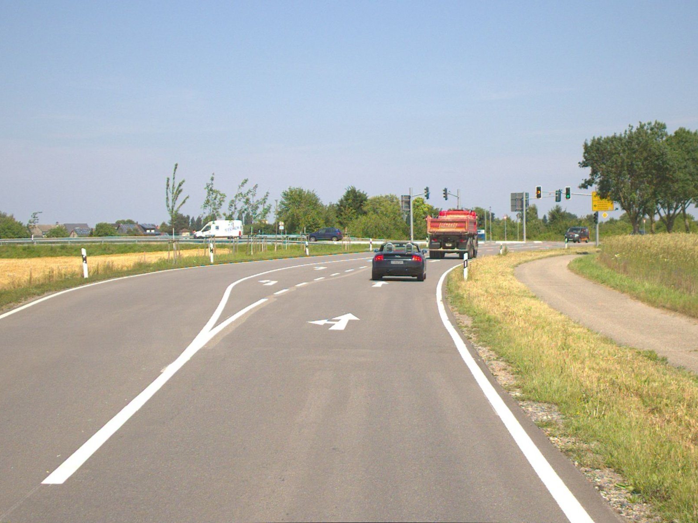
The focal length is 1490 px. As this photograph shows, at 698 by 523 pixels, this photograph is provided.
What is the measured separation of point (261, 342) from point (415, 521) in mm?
13008

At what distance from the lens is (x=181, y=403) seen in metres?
13.1

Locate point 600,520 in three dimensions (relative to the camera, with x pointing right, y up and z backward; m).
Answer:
(1.34, -1.38, -7.99)

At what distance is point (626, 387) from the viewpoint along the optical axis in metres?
14.5

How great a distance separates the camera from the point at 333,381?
602 inches

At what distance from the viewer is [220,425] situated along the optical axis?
38.5ft

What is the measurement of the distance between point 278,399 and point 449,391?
5.92 ft

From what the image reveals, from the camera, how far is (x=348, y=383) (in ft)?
49.9

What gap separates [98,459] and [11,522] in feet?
6.79

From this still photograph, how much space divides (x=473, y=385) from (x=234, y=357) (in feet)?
13.0

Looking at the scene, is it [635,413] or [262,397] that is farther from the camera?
[262,397]

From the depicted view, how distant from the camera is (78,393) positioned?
1379 centimetres

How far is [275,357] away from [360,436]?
722cm

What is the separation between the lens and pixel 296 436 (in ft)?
36.4

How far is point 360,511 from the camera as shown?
26.7ft

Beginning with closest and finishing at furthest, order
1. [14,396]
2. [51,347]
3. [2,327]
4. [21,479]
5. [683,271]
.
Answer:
[21,479], [14,396], [51,347], [2,327], [683,271]

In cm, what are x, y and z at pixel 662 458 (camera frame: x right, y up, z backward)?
(206, -129, -981)

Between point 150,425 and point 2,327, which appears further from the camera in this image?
point 2,327

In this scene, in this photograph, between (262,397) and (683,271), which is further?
(683,271)

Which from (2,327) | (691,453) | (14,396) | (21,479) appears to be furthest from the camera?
(2,327)

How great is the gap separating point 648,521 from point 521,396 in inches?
241

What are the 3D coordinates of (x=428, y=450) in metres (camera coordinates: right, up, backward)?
(0.56, -1.33, -10.53)

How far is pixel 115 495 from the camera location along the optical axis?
8.48 m
